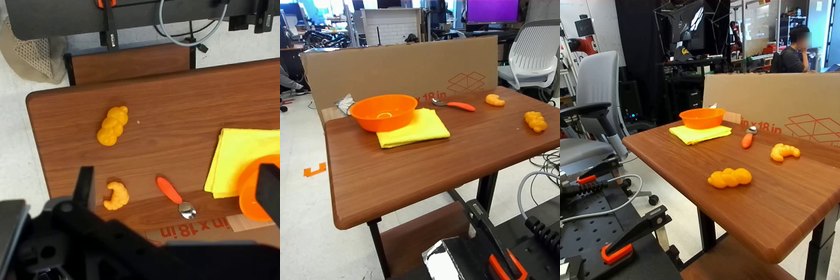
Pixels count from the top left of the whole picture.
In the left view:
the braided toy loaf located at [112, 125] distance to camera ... 541 mm
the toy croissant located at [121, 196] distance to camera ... 624 mm
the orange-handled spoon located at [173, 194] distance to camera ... 653 mm
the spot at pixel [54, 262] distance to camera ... 111 mm
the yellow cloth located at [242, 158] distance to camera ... 651 mm
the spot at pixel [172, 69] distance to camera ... 1211 mm
